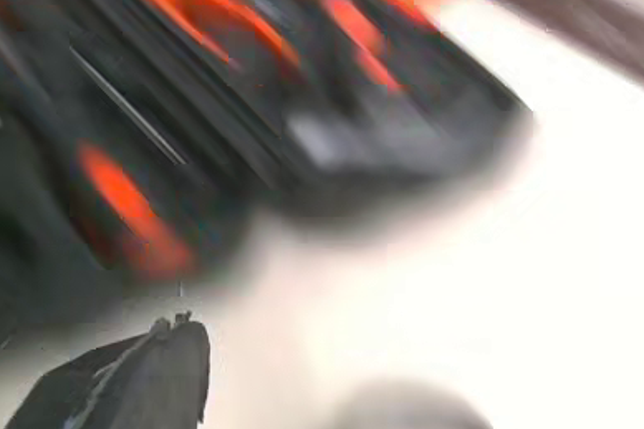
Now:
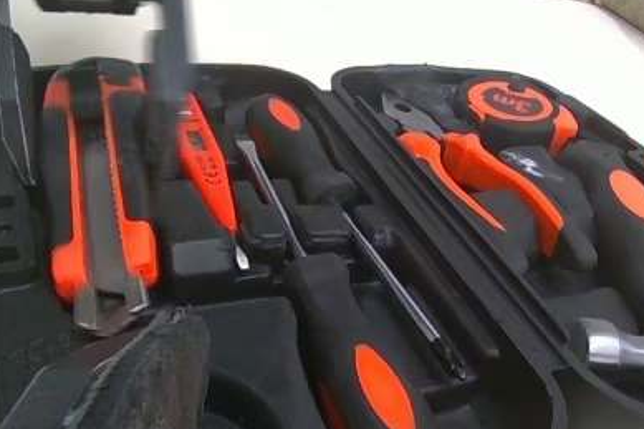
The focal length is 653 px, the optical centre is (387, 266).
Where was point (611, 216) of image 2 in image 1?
[339, 47]
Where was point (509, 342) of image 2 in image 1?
[237, 152]
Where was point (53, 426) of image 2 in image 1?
on the gripper
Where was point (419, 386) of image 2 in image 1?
[166, 197]
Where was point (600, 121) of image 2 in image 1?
out of view
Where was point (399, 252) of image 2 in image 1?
[142, 92]
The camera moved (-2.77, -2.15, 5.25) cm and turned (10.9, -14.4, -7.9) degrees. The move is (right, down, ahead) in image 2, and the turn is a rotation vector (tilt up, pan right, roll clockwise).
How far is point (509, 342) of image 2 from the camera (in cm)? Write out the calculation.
In image 1: (237, 152)
Lens distortion: small
Without the rotation = (237, 152) rotated by (-10.9, 14.4, 7.9) degrees = (413, 271)
Parallax in x = 413 - 509 = -96 px
Pixels from centre = 413 - 387 = 26 px
Depth = (focal length * move right - pixels from centre * move ahead) / parallax = (653 * (-2.77) - 26 * 5.25) / (-96) = (-1808.81 - 136.5) / (-96) = -1945.31 / (-96) = 20.3 cm
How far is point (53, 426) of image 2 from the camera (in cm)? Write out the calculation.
In image 1: it moves with the camera, so can't triangulate
Estimated depth ≈ 6.2 cm
